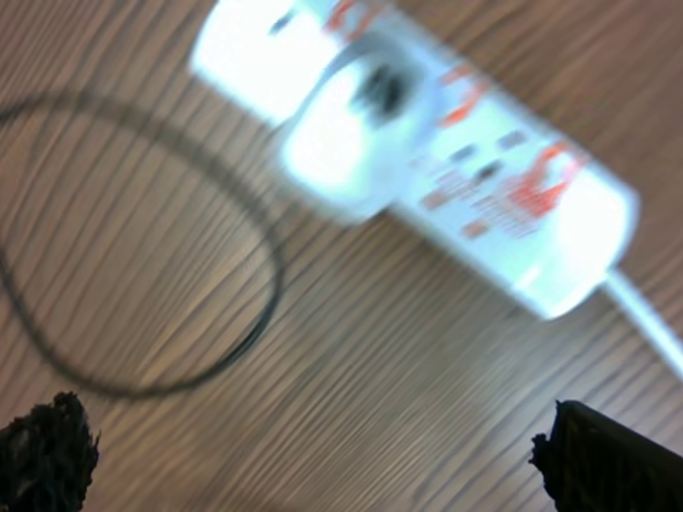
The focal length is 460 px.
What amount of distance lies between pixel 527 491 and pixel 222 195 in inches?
9.25

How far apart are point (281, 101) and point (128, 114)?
0.282ft

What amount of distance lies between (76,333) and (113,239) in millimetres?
61

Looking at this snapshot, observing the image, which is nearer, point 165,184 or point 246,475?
point 165,184

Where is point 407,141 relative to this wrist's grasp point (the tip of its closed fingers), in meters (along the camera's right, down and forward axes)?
(0.027, -0.076, 0.075)

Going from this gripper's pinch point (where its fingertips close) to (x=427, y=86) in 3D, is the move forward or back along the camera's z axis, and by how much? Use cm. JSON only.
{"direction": "forward", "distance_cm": 7.4}

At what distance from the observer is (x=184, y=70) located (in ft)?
0.735

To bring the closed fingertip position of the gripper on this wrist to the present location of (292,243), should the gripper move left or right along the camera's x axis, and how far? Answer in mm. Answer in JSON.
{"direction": "left", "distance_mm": 23}

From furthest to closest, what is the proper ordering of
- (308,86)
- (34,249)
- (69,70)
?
(34,249) > (69,70) > (308,86)

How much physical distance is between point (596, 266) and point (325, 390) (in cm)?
15.0

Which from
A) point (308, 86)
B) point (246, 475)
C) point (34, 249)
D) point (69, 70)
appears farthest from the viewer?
point (246, 475)

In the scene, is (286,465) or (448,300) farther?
(286,465)

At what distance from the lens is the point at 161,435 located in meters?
0.267

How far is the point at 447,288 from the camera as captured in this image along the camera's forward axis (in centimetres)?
24.1

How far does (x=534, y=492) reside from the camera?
0.262 m

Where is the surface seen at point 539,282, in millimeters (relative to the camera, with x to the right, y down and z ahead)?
(90, 12, 212)

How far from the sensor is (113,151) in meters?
0.234

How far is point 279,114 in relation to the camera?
0.670 feet

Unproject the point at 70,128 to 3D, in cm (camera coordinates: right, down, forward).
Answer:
(-14.0, -6.6, 23.2)

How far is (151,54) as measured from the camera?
223 mm

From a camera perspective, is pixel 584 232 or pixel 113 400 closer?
pixel 584 232

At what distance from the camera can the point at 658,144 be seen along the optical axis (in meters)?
0.222

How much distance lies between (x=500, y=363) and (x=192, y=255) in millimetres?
174

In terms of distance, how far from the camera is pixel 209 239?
241 millimetres

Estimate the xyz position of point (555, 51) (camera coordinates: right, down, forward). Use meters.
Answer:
(0.100, -0.095, 0.215)

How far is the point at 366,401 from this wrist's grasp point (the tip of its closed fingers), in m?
0.169

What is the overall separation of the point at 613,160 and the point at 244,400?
22.9cm
